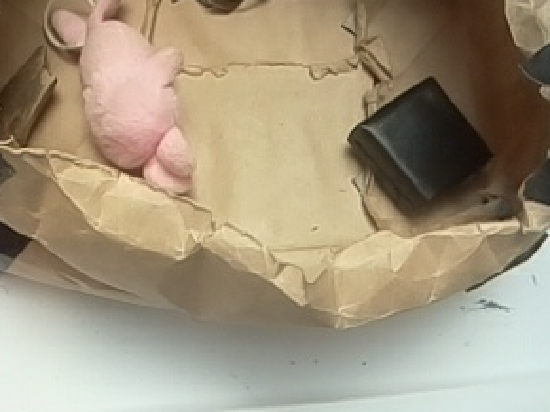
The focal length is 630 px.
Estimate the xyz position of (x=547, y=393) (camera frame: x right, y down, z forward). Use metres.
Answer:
(0.127, 0.086, 0.298)

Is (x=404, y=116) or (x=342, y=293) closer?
(x=342, y=293)

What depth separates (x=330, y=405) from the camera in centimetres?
28.5

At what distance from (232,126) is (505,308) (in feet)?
0.506

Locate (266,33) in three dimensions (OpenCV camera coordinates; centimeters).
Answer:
(-0.4, -8.4, 32.1)

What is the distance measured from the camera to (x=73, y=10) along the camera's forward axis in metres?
0.307

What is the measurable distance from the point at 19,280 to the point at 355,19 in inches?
8.06

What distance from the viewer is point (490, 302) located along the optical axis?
1.000 ft

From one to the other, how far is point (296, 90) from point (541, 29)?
0.120 m

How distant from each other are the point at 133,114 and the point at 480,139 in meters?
0.152

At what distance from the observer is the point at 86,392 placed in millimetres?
273

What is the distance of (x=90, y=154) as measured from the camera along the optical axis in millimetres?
293

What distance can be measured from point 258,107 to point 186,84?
36 millimetres

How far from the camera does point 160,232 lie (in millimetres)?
183

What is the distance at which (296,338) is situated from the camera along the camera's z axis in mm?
289

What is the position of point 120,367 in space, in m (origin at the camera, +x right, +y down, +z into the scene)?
(-0.070, 0.073, 0.277)

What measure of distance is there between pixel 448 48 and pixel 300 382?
0.574 ft

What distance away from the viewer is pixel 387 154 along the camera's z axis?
0.944ft

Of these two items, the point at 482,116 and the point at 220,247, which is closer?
the point at 220,247

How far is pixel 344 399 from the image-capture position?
11.27 inches
